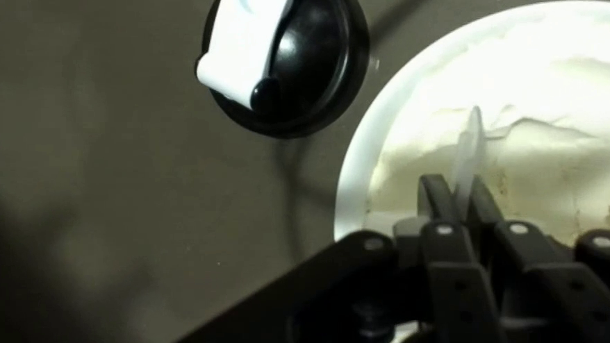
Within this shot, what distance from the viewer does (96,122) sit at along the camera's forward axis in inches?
14.33

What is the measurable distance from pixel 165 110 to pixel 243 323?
0.260 m

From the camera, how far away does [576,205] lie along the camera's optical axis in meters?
0.189

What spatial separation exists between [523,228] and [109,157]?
0.302m

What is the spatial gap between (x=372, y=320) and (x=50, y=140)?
1.095 feet

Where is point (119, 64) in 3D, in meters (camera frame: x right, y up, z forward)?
(-0.121, 0.071, 0.351)

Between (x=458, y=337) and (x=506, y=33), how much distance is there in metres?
0.126

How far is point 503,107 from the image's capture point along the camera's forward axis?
7.26 inches

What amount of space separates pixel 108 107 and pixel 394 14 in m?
0.207

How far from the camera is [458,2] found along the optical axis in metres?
0.243

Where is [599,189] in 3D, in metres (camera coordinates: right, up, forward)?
(0.112, -0.007, 0.182)

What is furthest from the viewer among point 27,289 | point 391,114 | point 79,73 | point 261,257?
point 27,289

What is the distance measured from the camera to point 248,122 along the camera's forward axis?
276 millimetres

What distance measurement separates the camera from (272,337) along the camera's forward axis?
0.304 ft

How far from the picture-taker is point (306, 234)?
0.959ft

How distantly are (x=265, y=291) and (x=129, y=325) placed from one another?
11.37 inches

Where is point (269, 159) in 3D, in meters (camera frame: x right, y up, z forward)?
(-0.020, 0.007, 0.301)

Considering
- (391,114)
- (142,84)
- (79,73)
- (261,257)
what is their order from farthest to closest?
(79,73) > (142,84) > (261,257) > (391,114)

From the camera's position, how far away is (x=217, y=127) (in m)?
0.316

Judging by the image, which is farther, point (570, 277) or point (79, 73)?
point (79, 73)

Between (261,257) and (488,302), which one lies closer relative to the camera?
(488,302)

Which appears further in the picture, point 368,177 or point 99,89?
point 99,89

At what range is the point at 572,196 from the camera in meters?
0.188
